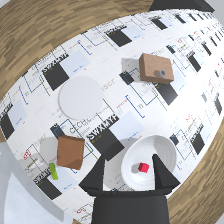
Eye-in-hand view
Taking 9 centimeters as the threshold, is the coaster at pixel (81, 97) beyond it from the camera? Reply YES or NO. YES
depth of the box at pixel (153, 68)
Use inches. 8.6
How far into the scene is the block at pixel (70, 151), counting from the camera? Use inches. 7.0
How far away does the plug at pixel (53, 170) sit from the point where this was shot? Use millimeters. 196
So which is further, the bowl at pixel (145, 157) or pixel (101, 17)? pixel (101, 17)
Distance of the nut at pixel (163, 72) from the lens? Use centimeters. 21.8
